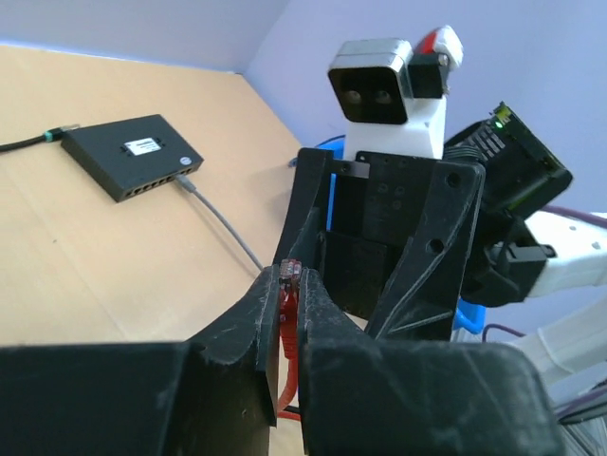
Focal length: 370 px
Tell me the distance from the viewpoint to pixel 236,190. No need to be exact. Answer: 0.61 meters from the camera.
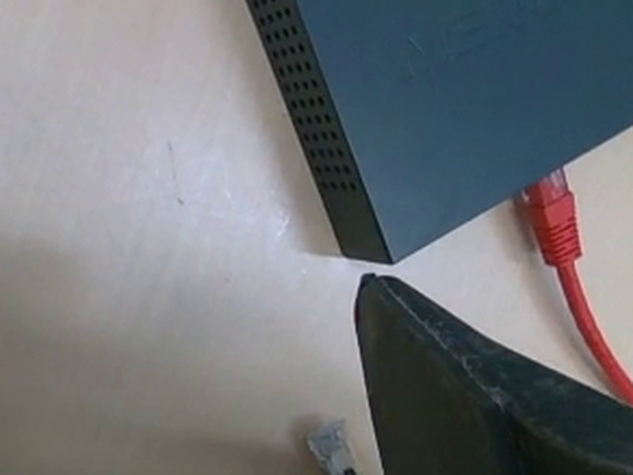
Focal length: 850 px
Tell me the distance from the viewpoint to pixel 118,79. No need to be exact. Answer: 0.22 meters from the camera.
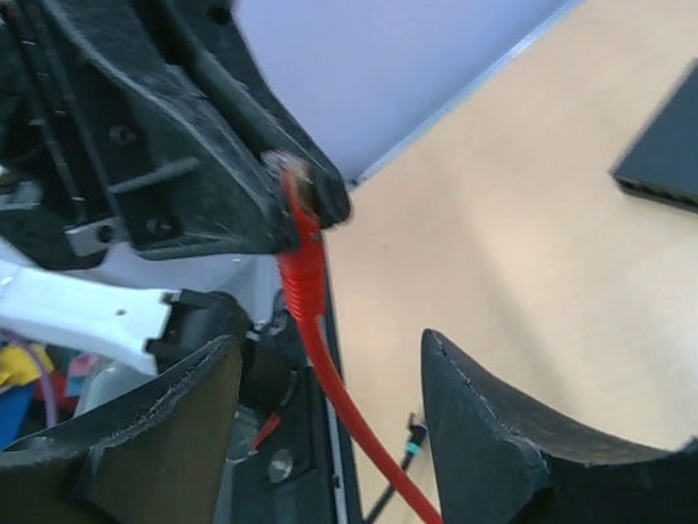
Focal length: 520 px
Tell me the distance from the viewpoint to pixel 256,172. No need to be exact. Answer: 0.12 meters from the camera.
